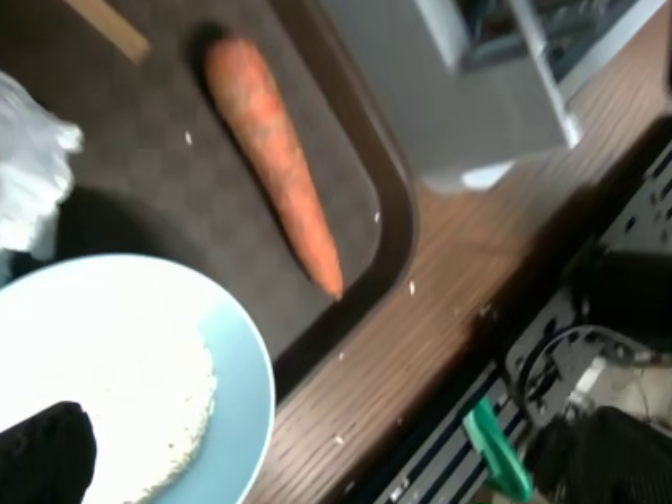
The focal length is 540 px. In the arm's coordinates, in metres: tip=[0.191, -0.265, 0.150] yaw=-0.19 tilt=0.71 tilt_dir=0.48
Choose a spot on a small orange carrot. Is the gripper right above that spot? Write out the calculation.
Small orange carrot: pixel (240, 77)
Spot straight below the gripper: (122, 311)
Gap right in the picture ≈ 0.041 m
Gap up in the picture ≈ 0.098 m
Picture right, in the arm's axes = (cos(yaw), sin(yaw)) = (cos(-0.19), sin(-0.19)) = (0.982, -0.189)
Picture up, in the arm's axes = (-sin(yaw), cos(yaw)) = (0.189, 0.982)
Move = gap right × picture right + gap up × picture up = 0.041 × (0.982, -0.189) + 0.098 × (0.189, 0.982) = (0.059, 0.088) m
Goal = tip + move = (0.191, -0.265) + (0.059, 0.088) = (0.250, -0.177) m
Distance to move = √(0.059² + 0.088²) = 0.106 m
Lined up (within 0.02 m)? 0.106 ≥ 0.02, so no
